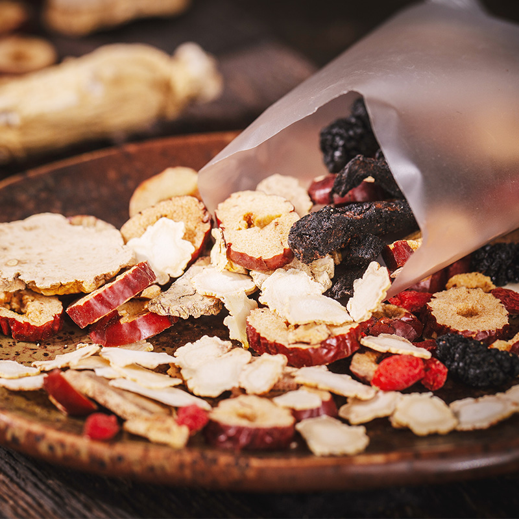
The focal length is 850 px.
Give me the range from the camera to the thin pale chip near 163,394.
Approximately 7.3 inches.
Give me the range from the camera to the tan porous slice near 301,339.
Approximately 7.7 inches.
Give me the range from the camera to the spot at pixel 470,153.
Approximately 8.3 inches.
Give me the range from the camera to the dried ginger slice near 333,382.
Approximately 7.4 inches.
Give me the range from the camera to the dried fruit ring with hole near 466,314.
Approximately 8.5 inches.
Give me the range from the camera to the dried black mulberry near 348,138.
Approximately 9.8 inches.
